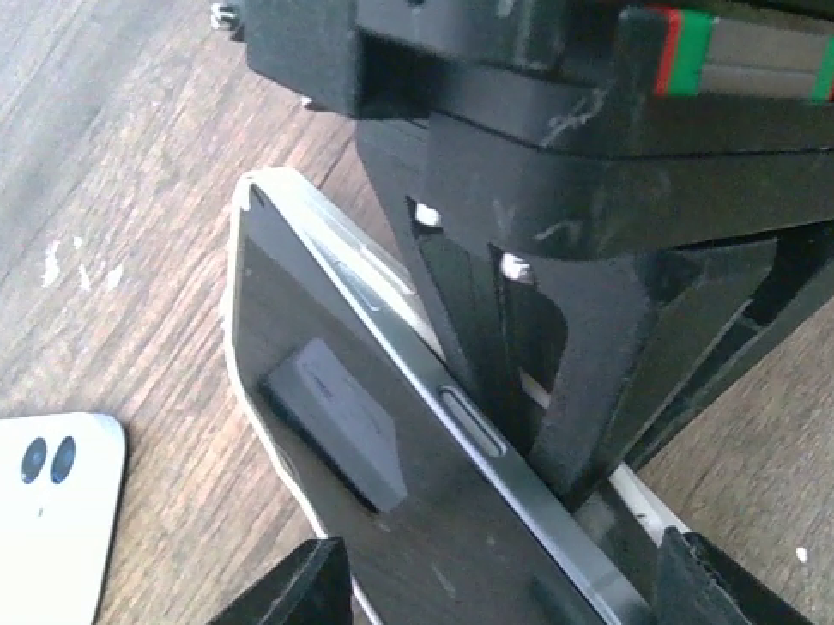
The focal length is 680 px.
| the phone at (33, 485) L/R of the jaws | Left |
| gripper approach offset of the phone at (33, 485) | 109 mm |
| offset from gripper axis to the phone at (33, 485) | 157 mm left; 69 mm down |
